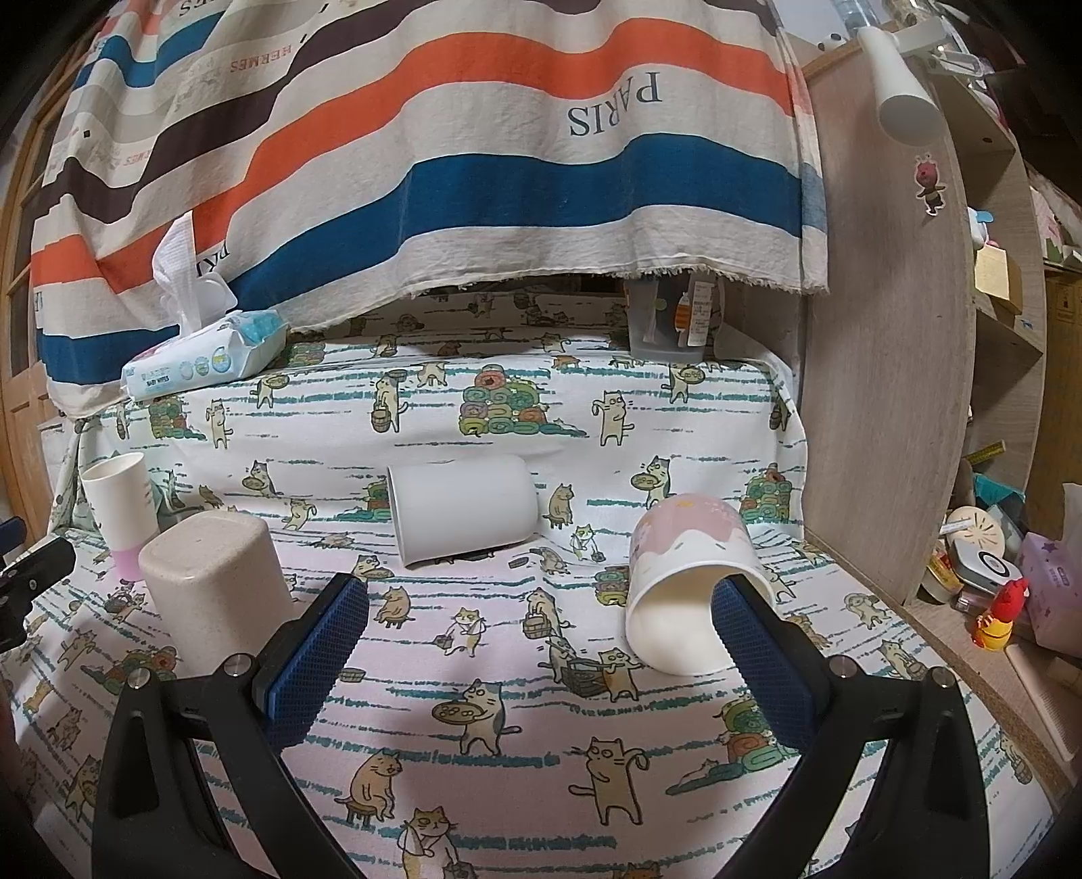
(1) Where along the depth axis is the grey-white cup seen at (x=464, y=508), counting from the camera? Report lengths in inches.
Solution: 11.9 inches.
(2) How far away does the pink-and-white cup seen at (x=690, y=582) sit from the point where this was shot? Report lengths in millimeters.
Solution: 240 millimeters.
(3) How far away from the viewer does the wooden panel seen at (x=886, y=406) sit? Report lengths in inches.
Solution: 9.8 inches.
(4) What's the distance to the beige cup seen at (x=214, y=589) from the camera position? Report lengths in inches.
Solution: 4.9 inches.
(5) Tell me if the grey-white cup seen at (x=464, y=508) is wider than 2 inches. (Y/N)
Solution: Y.
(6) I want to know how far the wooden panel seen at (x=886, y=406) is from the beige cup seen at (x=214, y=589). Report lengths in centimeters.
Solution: 44.4 centimeters.
